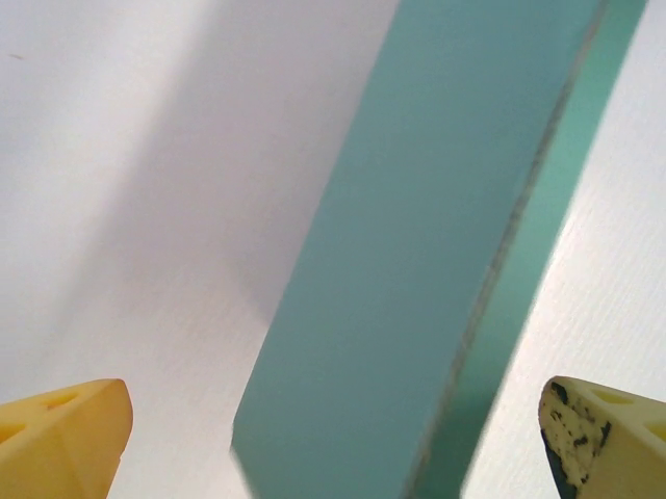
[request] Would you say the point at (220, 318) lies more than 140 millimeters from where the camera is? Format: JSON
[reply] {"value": true}
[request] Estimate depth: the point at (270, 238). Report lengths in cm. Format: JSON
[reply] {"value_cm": 18.0}
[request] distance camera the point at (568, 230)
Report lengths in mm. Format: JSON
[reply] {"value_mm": 196}
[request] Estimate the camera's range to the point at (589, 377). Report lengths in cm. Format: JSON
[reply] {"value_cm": 19.9}
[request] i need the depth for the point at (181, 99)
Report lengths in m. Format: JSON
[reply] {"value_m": 0.175}
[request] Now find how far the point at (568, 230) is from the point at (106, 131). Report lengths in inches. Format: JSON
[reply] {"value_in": 8.5}
